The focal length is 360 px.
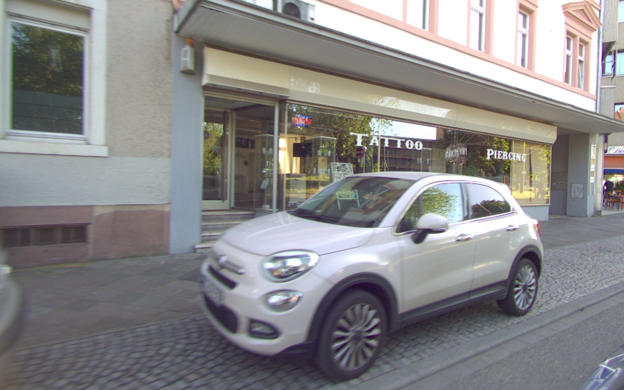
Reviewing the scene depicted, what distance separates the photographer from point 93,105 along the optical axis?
18.3 ft

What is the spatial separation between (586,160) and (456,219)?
15993mm

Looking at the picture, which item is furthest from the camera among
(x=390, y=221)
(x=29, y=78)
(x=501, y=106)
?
(x=501, y=106)

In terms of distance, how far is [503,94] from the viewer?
962 centimetres

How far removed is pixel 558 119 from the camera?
13.2m

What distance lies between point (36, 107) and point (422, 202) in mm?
5648

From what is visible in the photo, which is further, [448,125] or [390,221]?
[448,125]

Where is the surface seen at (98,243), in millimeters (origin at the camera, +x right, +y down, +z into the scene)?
(-3261, 713, 5668)

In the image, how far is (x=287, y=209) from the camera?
4122 millimetres

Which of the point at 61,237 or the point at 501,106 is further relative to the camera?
the point at 501,106

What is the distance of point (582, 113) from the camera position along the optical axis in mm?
12053

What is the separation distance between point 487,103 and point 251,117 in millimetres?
8267

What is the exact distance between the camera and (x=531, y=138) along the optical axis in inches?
489

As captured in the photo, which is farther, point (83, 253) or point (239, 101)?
point (239, 101)

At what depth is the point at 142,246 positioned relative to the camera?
5.98m

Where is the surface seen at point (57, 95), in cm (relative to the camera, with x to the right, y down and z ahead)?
(-384, -145, 554)

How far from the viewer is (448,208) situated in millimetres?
3972

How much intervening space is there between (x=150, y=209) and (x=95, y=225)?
793mm

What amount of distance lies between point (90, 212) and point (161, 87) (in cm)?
220

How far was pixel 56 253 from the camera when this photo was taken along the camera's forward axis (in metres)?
5.39

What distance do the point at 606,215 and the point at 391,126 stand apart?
988 cm

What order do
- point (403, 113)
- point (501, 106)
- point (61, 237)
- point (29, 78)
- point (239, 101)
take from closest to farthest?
point (61, 237) → point (239, 101) → point (403, 113) → point (29, 78) → point (501, 106)

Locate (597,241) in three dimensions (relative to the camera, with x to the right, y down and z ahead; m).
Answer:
(7.25, 1.13, 9.11)
